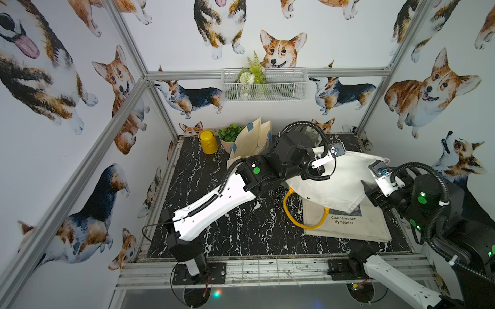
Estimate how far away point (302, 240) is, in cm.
83.5
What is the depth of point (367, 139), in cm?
121.3
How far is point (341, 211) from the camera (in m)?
0.686
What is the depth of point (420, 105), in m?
0.823
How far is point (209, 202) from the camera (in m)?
0.413
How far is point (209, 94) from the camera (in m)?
1.043
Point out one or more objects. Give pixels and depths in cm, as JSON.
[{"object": "white wire mesh basket", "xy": [280, 85], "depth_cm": 86.3}, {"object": "yellow cylindrical canister", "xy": [209, 143], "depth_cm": 108.1}, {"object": "fern and white flower", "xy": [249, 76], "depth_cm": 84.0}, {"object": "aluminium frame rail structure", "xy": [299, 275], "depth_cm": 75.4}, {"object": "small potted green plant", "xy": [228, 136], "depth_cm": 104.5}]
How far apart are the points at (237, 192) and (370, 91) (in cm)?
101.1
